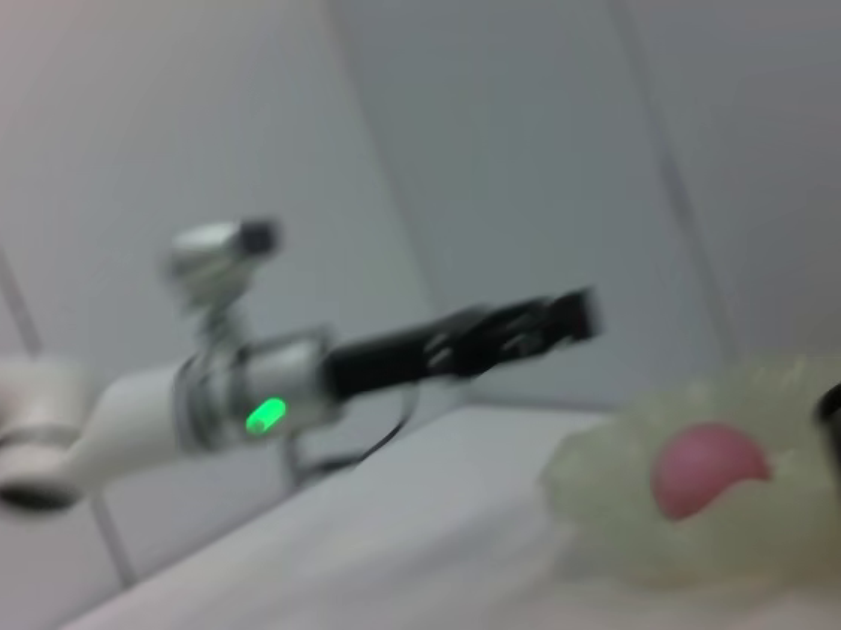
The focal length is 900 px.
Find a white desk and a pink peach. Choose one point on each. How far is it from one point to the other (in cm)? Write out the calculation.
White desk: at (378, 542), depth ≈ 70.7 cm
Pink peach: at (707, 471), depth ≈ 53.8 cm
Gap in the image plane ≈ 21.4 cm
Depth gap = 70.7 − 53.8 = 16.9 cm
Straight-line distance = √(gap in the image plane² + depth gap²) = √(21.4² + 16.9²) = 27.3 cm
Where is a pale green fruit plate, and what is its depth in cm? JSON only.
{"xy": [617, 503], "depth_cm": 53.8}
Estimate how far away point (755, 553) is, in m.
0.470
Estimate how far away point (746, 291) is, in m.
0.637
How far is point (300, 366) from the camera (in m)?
0.527
